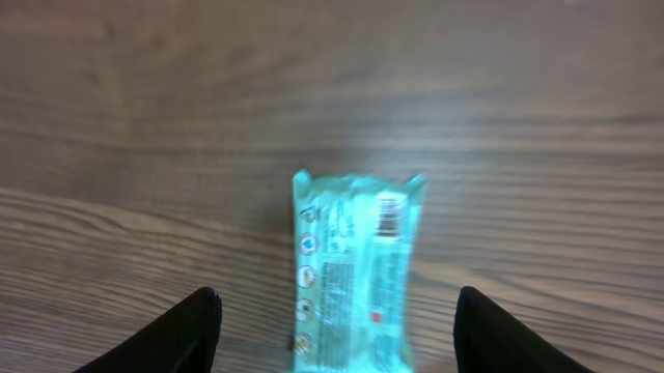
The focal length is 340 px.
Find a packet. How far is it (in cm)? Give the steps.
Pixel: (358, 210)
Edges: (296, 271), (407, 272)
Size in the image = √((407 - 296)² + (272 - 271)²) = 111 px
Physical size ≈ 6.5 cm
Depth = focal length × physical size / size in the image = 340 × 6.5 / 111 = 19.9 cm
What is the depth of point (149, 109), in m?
0.226
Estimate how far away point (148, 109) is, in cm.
22.6
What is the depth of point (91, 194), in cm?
22.5
